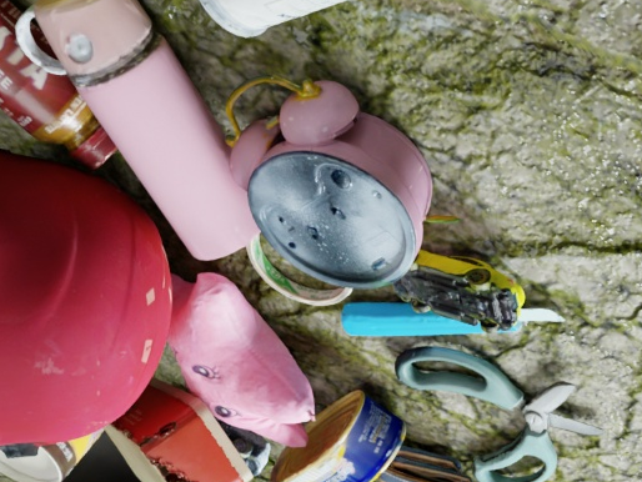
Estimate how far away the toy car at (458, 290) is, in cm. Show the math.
Opposite edges: (394, 284), (518, 319)
Physical size across the line of sight ≈ 9.0 cm
Size in the image = √((518 - 394)² + (319 - 284)²) = 129 px
Focal length ≈ 1150 px
Depth = focal length × physical size / size in the image = 1150 × 9.0 / 129 = 80.2 cm
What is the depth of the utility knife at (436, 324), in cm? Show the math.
Opposite edges: (340, 319), (564, 319)
Physical size across the line of sight ≈ 16.3 cm
Size in the image = 564 - 340 = 224 px
Depth = focal length × physical size / size in the image = 1150 × 16.3 / 224 = 83.7 cm
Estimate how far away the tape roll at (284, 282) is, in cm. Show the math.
Opposite edges: (246, 247), (342, 302)
Physical size across the line of sight ≈ 8.1 cm
Size in the image = √((342 - 246)² + (302 - 247)²) = 111 px
Depth = focal length × physical size / size in the image = 1150 × 8.1 / 111 = 83.9 cm
